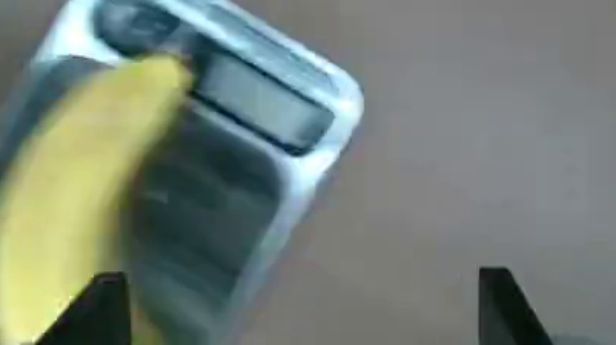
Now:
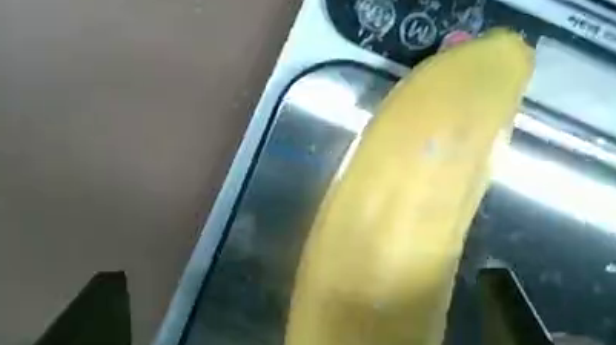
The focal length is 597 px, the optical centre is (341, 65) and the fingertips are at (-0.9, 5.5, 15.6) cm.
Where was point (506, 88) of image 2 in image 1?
[164, 90]
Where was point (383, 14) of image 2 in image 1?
[125, 26]
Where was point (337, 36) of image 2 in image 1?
[92, 36]
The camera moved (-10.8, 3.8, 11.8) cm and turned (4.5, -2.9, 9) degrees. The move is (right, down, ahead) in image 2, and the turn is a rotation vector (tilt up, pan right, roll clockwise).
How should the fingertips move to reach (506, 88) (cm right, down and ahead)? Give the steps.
In image 1: (164, 90)
Lens distortion: small
With the camera's turn undone = (164, 90) rotated by (-4.5, 2.9, -9) degrees = (205, 161)
Shift in x = 205 - 506 = -301 px
Pixels from centre = 205 - 341 = -136 px
Depth = (focal length * move right - pixels from centre * move ahead) / shift = (597 * (-10.8) - (-136) * 11.8) / (-301) = (-6447.6 - (-1604.8)) / (-301) = -4842.8 / (-301) = 16.1 cm
Right of the camera = (x - centre x) * depth / focal length = (506 - 341) * 16.1 / 597 = 4.4 cm
Down from the camera = (y - centre y) * depth / focal length = (88 - 65) * 16.1 / 597 = 0.6 cm
Offset = (right, down, depth) - fingertips = (4.4, 0.6, 16.1) - (-0.9, 5.5, 15.6) = (5.3, -4.9, 0.5) cm
Between the fingers? no
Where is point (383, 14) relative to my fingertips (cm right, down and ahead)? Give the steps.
In image 1: (125, 26)
Lens distortion: small
With the camera's turn undone = (125, 26) rotated by (-4.5, 2.9, -9) degrees = (159, 104)
Shift in x = 159 - 383 = -224 px
Pixels from centre = 159 - 341 = -182 px
Depth = (focal length * move right - pixels from centre * move ahead) / shift = (597 * (-10.8) - (-182) * 11.8) / (-224) = (-6447.6 - (-2147.6)) / (-224) = -4300 / (-224) = 19.2 cm
Right of the camera = (x - centre x) * depth / focal length = (383 - 341) * 19.2 / 597 = 1.4 cm
Down from the camera = (y - centre y) * depth / focal length = (14 - 65) * 19.2 / 597 = -1.6 cm
Offset = (right, down, depth) - fingertips = (1.4, -1.6, 19.2) - (-0.9, 5.5, 15.6) = (2.3, -7.1, 3.6) cm
Between the fingers? no
